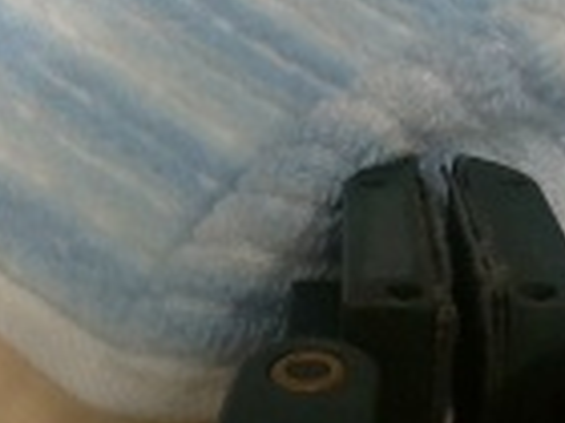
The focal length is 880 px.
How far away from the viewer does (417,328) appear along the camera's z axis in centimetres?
7.8

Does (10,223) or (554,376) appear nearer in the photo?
(554,376)

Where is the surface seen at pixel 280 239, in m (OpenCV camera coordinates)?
(0.000, 0.003, 0.099)

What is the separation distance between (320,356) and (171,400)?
30 mm

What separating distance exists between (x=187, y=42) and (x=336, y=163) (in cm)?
2.4

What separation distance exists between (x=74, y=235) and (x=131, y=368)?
0.02 meters

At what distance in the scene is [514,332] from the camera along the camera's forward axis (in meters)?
0.07

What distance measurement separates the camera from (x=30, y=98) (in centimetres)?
10.5

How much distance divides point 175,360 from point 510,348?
3.9 centimetres

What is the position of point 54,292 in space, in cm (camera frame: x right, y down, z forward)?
(-2.5, 0.9, 10.0)

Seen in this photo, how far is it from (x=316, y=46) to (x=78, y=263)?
1.51 inches

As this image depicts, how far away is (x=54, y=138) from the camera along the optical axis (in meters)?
0.10

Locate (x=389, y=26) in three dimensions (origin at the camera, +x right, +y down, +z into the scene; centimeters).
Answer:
(1.4, -2.3, 10.9)

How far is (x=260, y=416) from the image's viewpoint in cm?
6.8

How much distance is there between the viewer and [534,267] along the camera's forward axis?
0.08 meters

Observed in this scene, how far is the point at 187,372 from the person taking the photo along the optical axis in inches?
3.86

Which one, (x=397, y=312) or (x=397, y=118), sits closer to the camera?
(x=397, y=312)

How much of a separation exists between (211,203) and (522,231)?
0.04 m

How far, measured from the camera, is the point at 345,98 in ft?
0.34

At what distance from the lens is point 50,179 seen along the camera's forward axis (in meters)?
0.10
